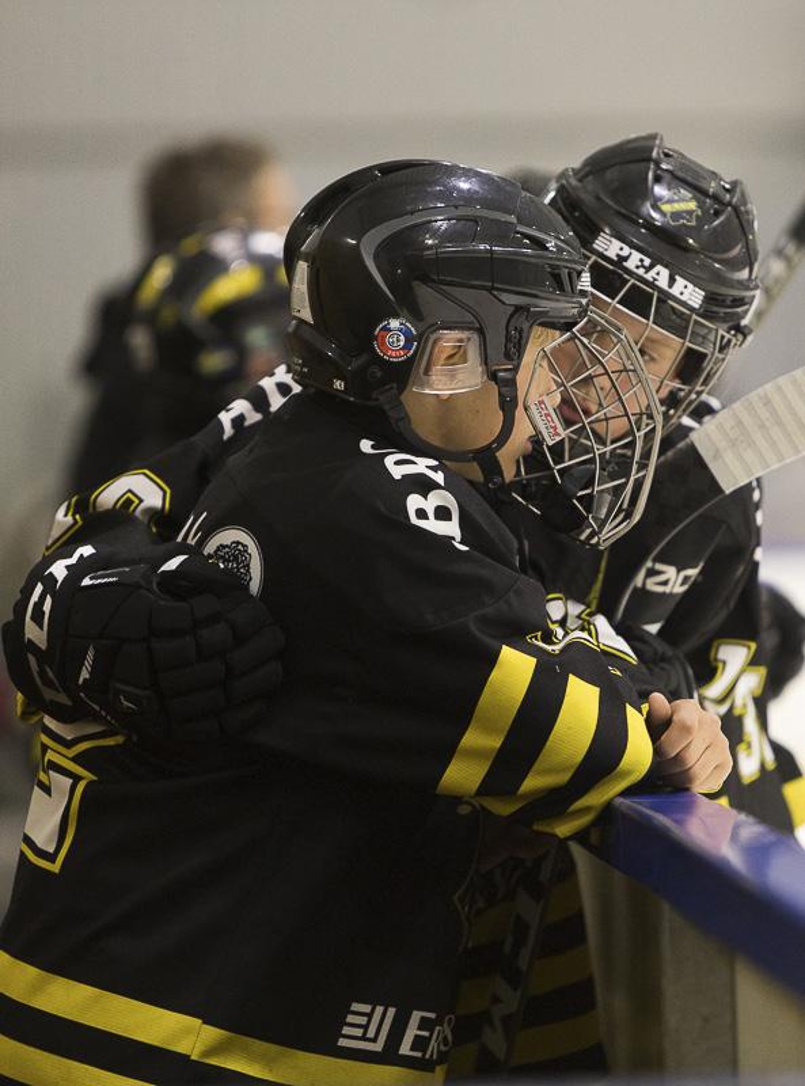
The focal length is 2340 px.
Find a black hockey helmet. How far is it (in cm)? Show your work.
Position in the image: (665, 253)
Edge pixels: (614, 144), (720, 369)
Size in the image = √((720 − 614)² + (369 − 144)²) = 249 px
True size ≈ 24.2 cm
Depth = focal length × true size / size in the image = 2340 × 24.2 / 249 = 227.4 cm
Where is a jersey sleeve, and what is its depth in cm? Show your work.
Position in the image: (433, 649)
Edge pixels: (230, 478), (612, 796)
Size in the image = √((612 − 230)² + (796 − 478)²) = 497 px
True size ≈ 42.2 cm
Depth = focal length × true size / size in the image = 2340 × 42.2 / 497 = 198.7 cm
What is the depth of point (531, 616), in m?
1.994
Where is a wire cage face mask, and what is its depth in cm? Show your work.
Position in the image: (589, 433)
Edge pixels: (587, 542), (595, 314)
Size in the image = √((595 − 587)² + (542 − 314)²) = 228 px
True size ≈ 21.3 cm
Depth = focal length × true size / size in the image = 2340 × 21.3 / 228 = 218.6 cm
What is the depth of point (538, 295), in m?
2.079
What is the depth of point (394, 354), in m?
2.065
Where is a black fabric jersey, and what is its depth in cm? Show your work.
Position in the image: (703, 626)
Edge pixels: (667, 439), (793, 826)
Size in the image = √((793 − 667)² + (826 − 439)²) = 407 px
True size ≈ 42.1 cm
Depth = focal length × true size / size in the image = 2340 × 42.1 / 407 = 242.0 cm
